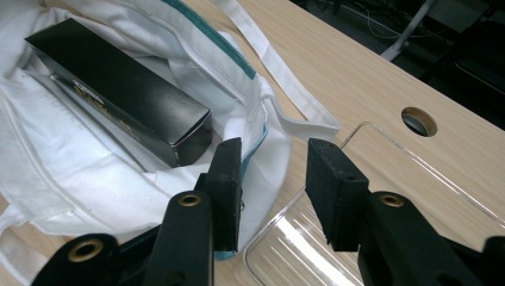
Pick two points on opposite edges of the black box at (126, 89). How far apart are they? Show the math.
Actual size ~ 19.3 cm
Opposite edges: (45, 29), (205, 149)
Size in pixels = sqrt((205 - 45)**2 + (149 - 29)**2) = 200 px
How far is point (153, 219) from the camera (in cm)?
18.8
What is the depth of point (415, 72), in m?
1.444
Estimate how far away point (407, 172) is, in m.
0.294
